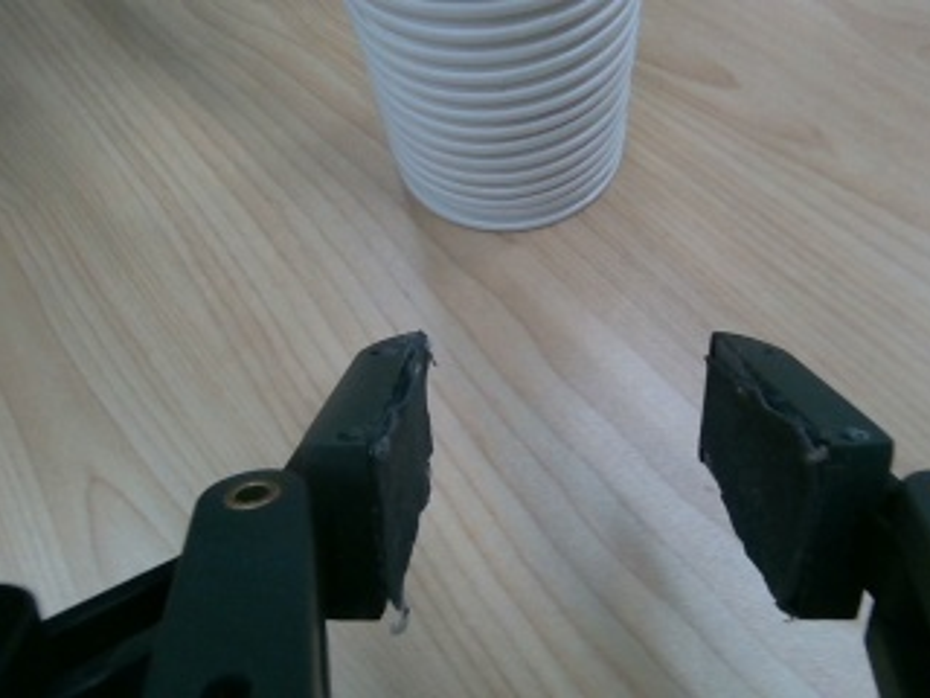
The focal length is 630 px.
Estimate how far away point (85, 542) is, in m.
0.155
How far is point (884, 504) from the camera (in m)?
0.071
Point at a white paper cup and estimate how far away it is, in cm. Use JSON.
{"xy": [501, 74], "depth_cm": 13.6}
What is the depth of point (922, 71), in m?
0.204
